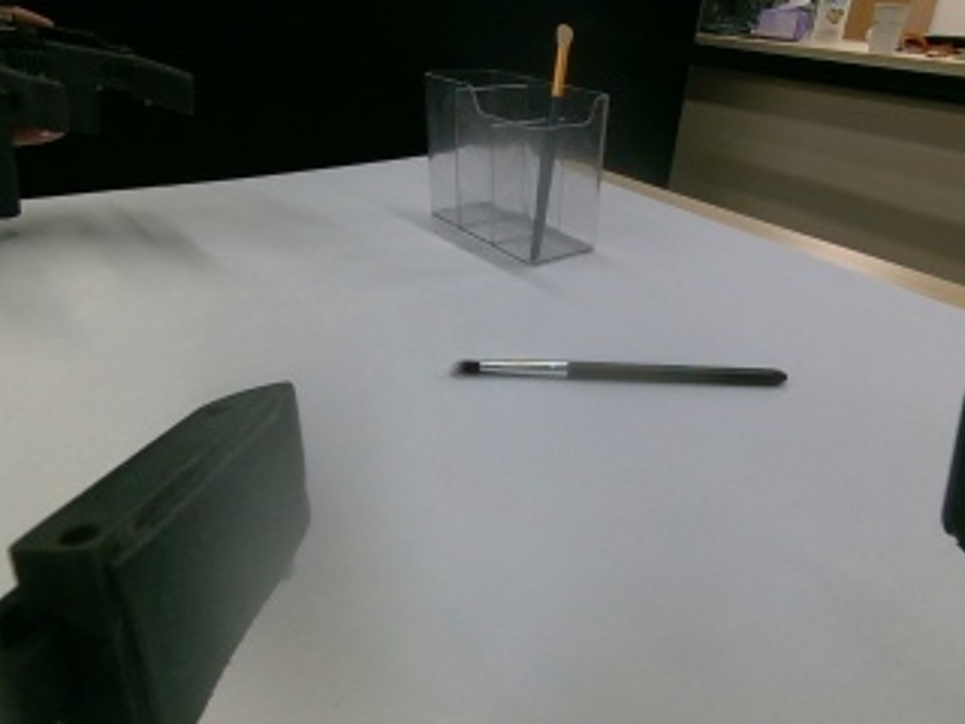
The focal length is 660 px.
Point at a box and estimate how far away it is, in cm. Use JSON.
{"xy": [514, 140], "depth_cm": 38.7}
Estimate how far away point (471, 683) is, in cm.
16.9
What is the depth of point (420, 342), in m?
0.325
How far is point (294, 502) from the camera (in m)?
0.077
